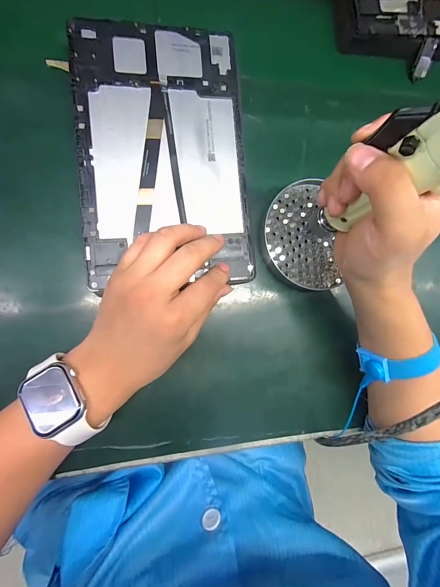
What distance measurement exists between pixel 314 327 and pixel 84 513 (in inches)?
11.84

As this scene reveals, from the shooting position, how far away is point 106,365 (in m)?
0.211

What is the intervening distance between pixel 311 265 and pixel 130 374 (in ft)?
0.678

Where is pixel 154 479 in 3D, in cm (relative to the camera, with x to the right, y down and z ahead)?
(-7.3, 20.5, 30.7)

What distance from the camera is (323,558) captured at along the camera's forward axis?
295mm

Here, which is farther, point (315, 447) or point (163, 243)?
point (315, 447)

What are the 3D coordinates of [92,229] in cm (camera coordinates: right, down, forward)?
(-11.1, -5.6, 24.1)

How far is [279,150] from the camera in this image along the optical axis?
0.307m

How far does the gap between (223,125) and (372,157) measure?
0.514ft

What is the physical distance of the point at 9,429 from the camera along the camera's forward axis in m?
0.209

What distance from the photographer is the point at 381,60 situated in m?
0.329

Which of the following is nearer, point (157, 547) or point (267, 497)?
point (157, 547)

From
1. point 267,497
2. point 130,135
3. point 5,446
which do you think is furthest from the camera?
point 267,497

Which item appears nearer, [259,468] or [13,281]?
[13,281]

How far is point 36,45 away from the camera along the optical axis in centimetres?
25.9

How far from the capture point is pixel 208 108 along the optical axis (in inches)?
10.35

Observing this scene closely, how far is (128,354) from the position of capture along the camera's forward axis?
0.677 ft

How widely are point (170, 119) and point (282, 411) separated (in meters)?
0.311

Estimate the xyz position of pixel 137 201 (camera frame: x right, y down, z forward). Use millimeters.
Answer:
(-74, -83, 249)

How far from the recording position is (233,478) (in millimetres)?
333

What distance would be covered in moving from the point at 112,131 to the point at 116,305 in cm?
16.0

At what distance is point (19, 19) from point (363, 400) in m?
0.499

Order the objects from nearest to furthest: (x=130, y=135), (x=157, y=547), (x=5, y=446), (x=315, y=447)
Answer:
(x=5, y=446), (x=130, y=135), (x=157, y=547), (x=315, y=447)
